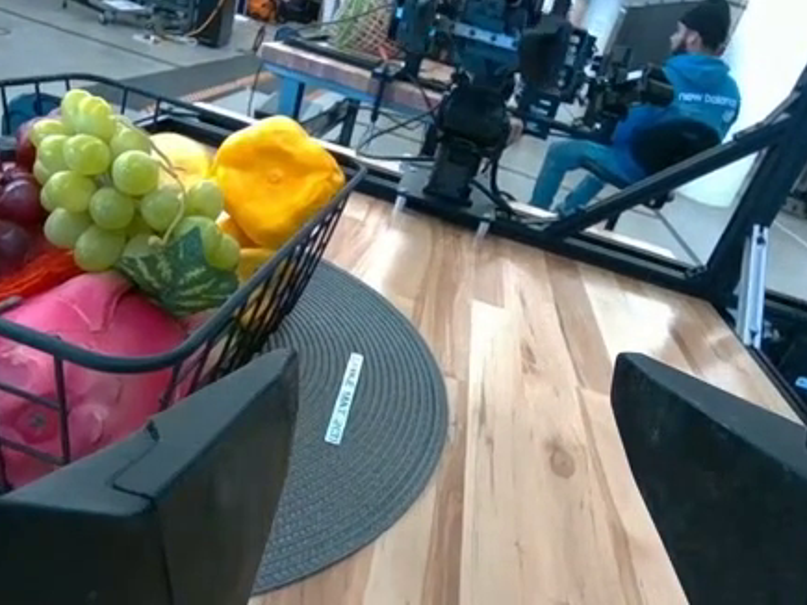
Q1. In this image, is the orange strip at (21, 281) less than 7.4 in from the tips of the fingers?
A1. no

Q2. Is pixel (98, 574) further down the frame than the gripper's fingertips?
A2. yes

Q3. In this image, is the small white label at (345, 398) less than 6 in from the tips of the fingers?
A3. no

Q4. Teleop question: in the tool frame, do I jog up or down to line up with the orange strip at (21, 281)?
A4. down

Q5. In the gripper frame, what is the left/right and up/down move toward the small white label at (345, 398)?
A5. 2.2 in to the left / 6.0 in down

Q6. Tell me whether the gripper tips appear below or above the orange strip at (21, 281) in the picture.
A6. below

